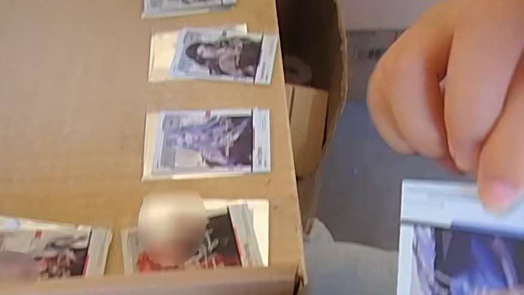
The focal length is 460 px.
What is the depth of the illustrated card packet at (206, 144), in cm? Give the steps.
Edge pixels: (144, 146), (270, 141)
Real size ≈ 11.0 cm
Apparent size = √((270 − 144)² + (146 − 141)²) = 126 px
Depth = focal length × real size / apparent size = 460 × 11.0 / 126 = 40.2 cm
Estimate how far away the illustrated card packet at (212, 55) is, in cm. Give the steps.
Edge pixels: (149, 51), (276, 55)
Real size ≈ 12.6 cm
Apparent size = √((276 − 149)² + (55 − 51)²) = 127 px
Depth = focal length × real size / apparent size = 460 × 12.6 / 127 = 45.6 cm
